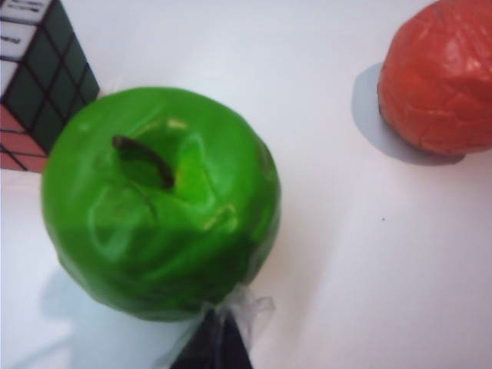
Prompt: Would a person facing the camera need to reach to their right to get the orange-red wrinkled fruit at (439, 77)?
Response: No

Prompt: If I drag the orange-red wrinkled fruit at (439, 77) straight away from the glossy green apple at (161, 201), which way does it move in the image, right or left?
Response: Right

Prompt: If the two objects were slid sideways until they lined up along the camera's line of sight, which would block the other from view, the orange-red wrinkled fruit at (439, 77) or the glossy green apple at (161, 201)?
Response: The glossy green apple

